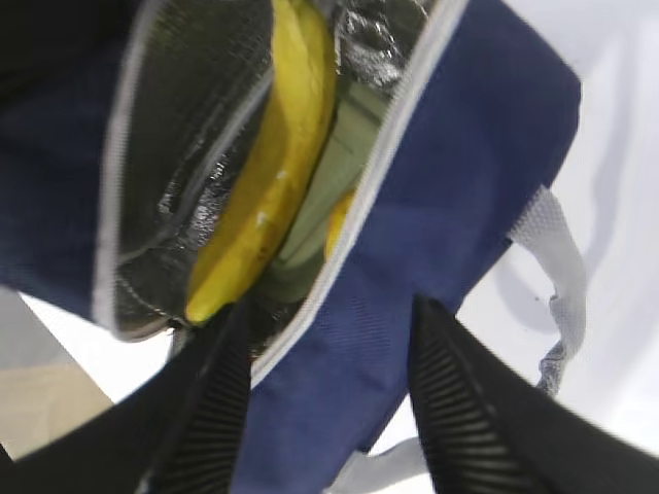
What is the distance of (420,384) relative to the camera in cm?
10.8

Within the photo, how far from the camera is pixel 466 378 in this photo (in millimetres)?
84

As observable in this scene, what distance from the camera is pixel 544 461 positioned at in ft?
0.20

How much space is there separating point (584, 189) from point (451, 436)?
0.25 meters

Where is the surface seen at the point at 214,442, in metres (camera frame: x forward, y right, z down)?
(0.089, -0.020, 0.037)

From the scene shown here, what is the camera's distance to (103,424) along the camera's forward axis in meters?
0.07

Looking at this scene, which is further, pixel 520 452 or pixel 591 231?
pixel 591 231

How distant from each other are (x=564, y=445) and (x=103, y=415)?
64 mm

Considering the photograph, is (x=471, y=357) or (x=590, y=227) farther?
(x=590, y=227)

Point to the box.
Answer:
[330,175]

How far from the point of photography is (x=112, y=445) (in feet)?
0.22

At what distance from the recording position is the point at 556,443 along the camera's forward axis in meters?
0.07

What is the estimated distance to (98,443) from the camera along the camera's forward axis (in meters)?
0.07

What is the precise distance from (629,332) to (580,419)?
0.26m

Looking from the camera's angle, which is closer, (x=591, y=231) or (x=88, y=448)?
(x=88, y=448)

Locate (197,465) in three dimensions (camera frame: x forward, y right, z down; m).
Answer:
(0.078, -0.021, 0.036)

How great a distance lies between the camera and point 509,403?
3.01 inches

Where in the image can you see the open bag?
(463, 175)

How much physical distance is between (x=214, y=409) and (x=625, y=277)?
273 mm
